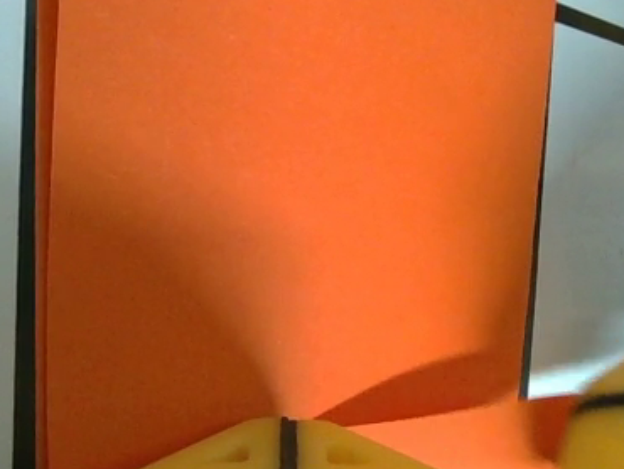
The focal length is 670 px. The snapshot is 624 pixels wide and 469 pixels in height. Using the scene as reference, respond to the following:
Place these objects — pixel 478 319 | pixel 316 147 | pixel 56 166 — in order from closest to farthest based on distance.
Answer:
pixel 56 166, pixel 316 147, pixel 478 319

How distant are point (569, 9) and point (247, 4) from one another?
0.083 m

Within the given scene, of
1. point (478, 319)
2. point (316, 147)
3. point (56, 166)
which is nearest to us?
point (56, 166)

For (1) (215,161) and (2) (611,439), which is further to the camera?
(2) (611,439)

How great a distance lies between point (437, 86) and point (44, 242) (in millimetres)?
68

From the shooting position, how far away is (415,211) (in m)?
0.110

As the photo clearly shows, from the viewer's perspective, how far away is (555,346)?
0.481ft

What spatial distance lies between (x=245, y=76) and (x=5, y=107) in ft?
0.097

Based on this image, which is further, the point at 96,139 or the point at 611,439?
the point at 611,439

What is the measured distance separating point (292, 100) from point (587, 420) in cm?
6.8

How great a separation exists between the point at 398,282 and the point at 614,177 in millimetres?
76

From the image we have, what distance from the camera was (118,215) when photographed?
75mm

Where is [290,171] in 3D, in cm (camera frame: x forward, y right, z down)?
(9.1, -0.3, -0.9)

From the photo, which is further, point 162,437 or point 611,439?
point 611,439

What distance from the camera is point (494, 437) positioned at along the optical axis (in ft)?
0.434

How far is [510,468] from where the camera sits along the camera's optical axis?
137 millimetres

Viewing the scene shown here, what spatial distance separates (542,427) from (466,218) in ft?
0.177

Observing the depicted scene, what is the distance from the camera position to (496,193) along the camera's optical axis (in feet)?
0.410

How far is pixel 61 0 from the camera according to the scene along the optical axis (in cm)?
6.9

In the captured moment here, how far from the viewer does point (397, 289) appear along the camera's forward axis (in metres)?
0.109

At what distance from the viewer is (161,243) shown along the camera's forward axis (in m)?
0.079

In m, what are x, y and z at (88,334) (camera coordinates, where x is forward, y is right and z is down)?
(0.075, -0.025, 0.011)

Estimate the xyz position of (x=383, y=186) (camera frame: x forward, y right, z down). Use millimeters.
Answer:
(104, 11, -8)
